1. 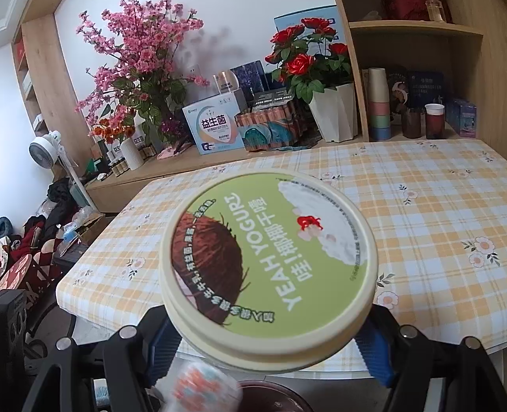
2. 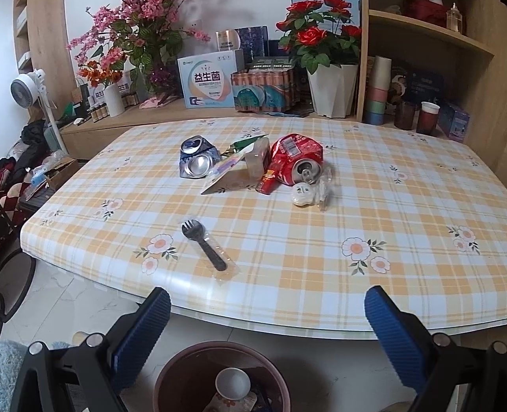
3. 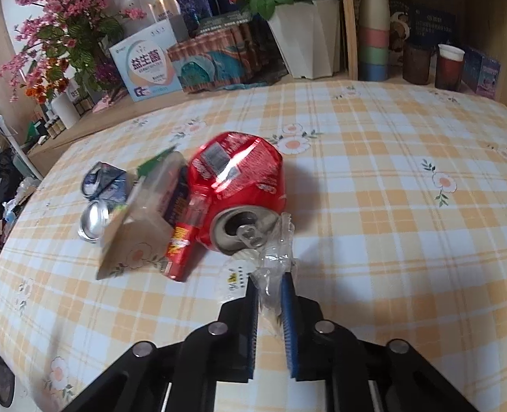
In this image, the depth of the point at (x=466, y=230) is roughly 6.0 inches.
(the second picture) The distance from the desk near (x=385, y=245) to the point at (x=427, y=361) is 10.5 inches.
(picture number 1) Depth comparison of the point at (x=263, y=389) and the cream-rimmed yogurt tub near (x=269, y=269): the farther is the point at (x=263, y=389).
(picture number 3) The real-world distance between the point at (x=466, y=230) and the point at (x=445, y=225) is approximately 1.0 inches.
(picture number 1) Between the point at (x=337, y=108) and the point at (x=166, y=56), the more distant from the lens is the point at (x=166, y=56).
